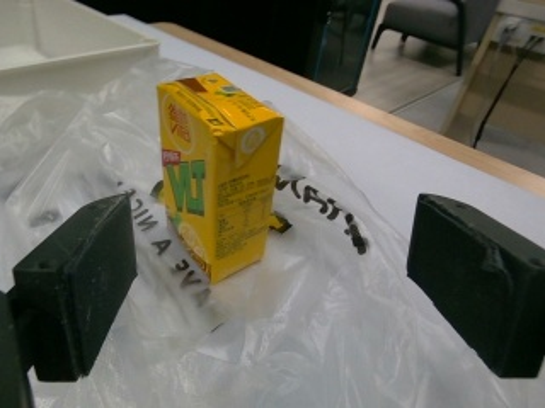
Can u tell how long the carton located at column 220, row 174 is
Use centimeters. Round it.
approximately 12 centimeters
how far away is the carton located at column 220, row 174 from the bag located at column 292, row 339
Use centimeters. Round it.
approximately 10 centimeters
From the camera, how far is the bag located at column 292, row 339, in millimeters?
approximately 202 millimeters
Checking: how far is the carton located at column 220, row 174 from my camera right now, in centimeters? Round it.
approximately 18 centimeters
